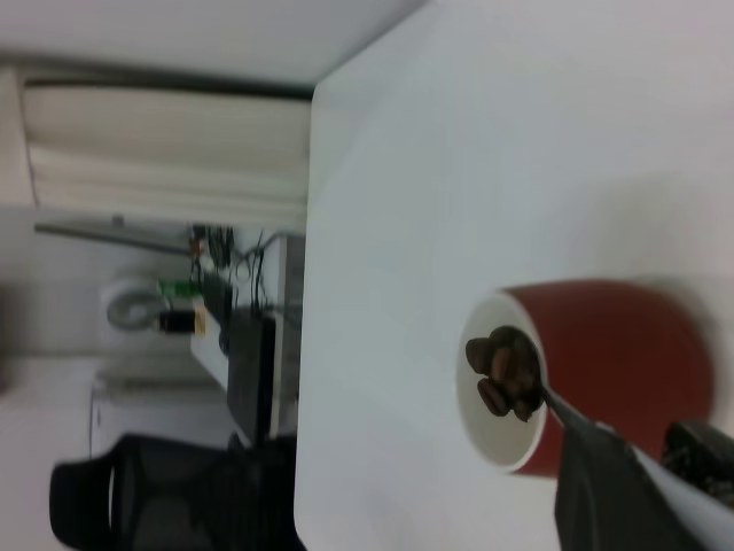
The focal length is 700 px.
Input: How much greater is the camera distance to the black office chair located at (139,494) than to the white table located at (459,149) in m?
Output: Roughly 1.571 m
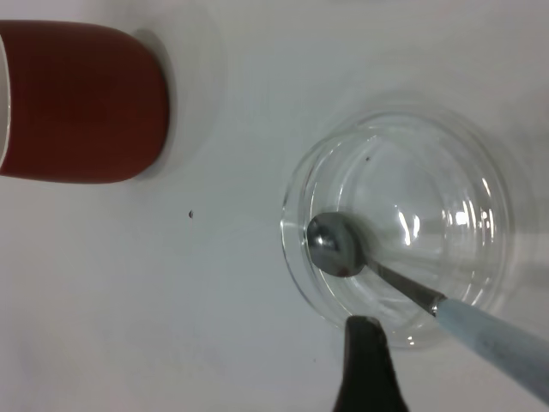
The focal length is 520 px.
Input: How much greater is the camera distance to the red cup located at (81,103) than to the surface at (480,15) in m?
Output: Roughly 0.095 m
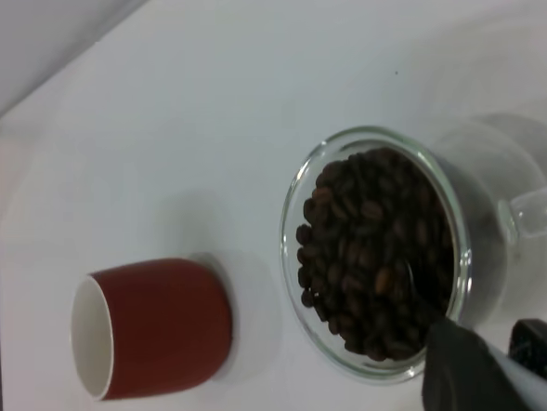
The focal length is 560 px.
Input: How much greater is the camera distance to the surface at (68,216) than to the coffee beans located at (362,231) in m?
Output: Roughly 0.428 m
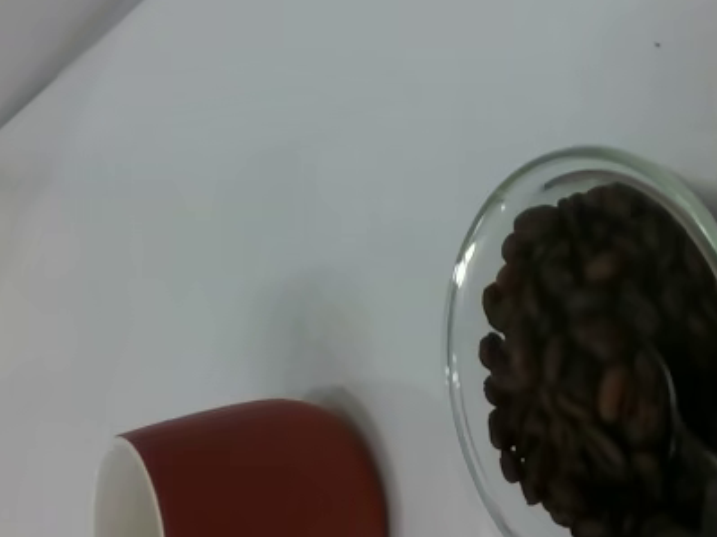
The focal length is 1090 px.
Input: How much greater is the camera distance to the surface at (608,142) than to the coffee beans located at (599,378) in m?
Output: Roughly 0.096 m
